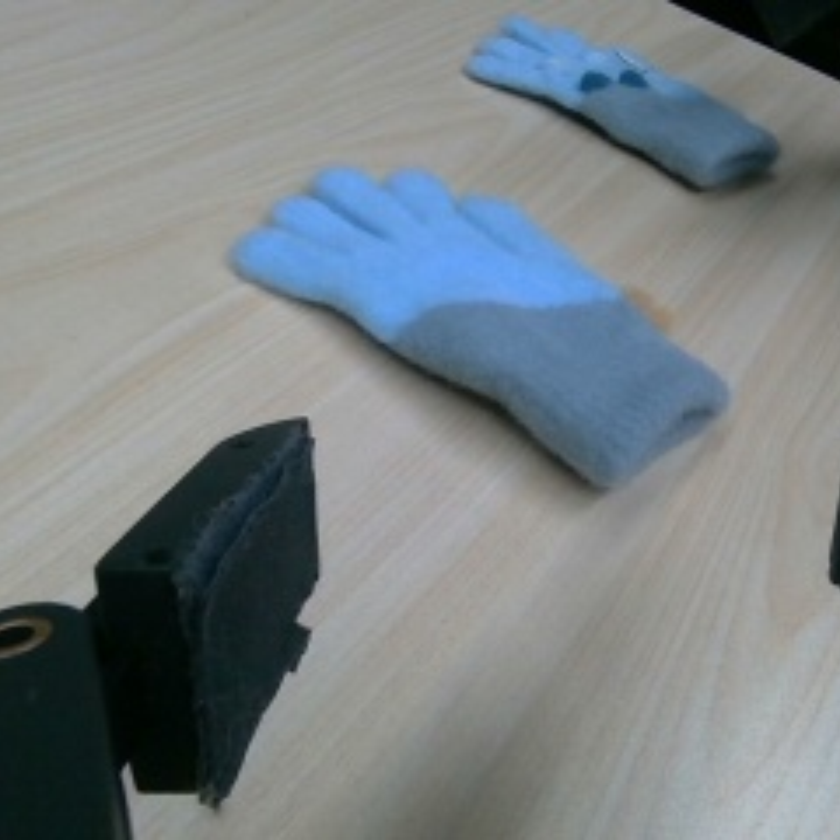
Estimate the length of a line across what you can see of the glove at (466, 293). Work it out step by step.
True size ≈ 13.2 cm
Opposite edges: (302, 196), (697, 430)
Size in pixels = √((697 - 302)² + (430 - 196)²) = 459 px
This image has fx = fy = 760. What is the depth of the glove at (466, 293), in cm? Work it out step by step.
Distance from the camera = focal length · true size / size in pixels = 760 · 13.2 / 459 = 21.9 cm
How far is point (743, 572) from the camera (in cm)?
17.6
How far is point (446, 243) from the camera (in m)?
0.218
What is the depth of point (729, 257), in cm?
26.7
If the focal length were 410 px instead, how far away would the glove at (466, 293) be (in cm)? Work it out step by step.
Distance from the camera = focal length · true size / size in pixels = 410 · 13.2 / 459 = 11.8 cm
